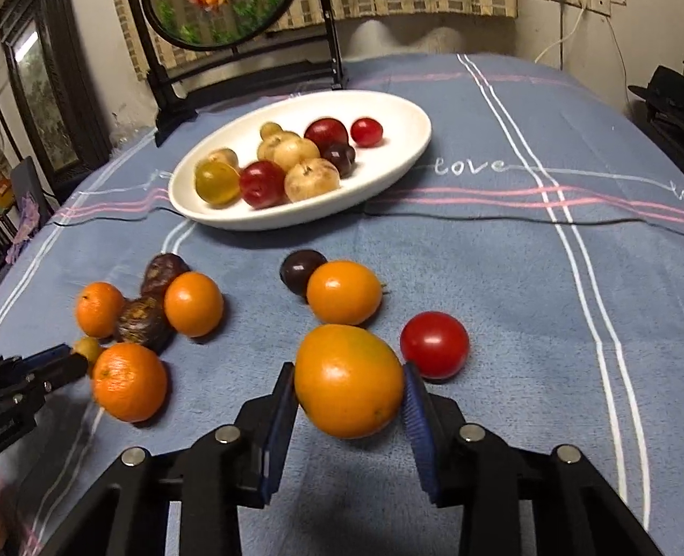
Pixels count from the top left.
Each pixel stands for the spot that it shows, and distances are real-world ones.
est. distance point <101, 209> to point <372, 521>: 473 millimeters
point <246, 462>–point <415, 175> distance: 252 millimeters
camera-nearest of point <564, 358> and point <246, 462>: point <246, 462>
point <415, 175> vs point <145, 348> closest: point <145, 348>
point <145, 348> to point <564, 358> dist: 229 millimeters
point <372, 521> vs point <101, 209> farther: point <101, 209>
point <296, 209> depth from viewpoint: 207 millimeters
